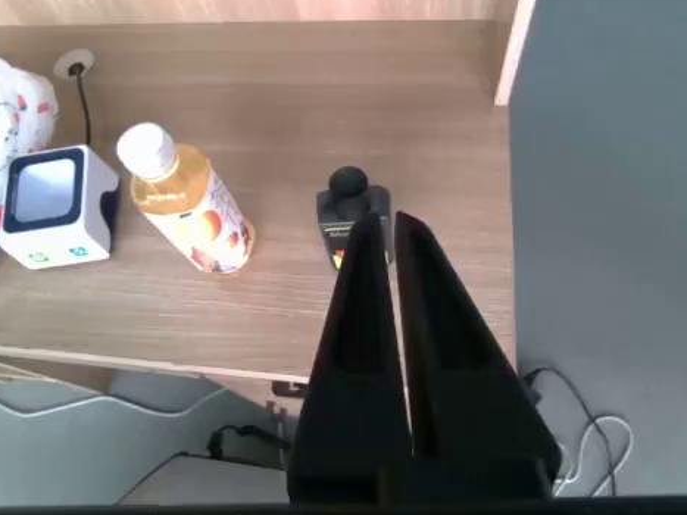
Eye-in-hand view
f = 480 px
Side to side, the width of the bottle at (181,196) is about 7.0 cm.
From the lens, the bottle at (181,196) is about 39.7 cm away.
